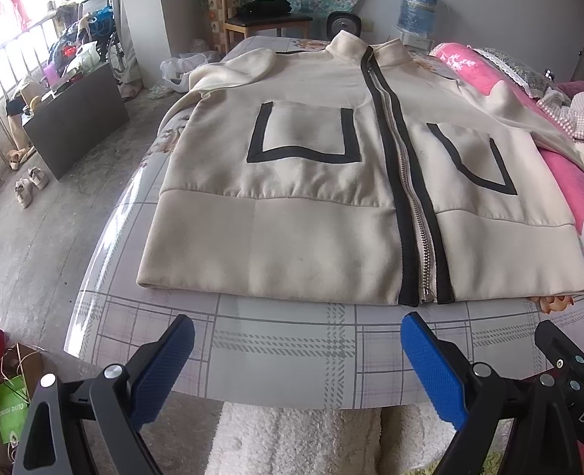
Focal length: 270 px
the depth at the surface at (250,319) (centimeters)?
18.1 cm.

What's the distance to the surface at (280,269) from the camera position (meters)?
I'd estimate 0.193 m.

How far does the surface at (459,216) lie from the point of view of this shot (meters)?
The depth is 0.219 m.

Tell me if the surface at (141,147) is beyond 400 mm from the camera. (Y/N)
Y.

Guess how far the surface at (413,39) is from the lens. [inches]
51.4 in or so.

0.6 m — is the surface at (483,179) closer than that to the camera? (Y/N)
Y.

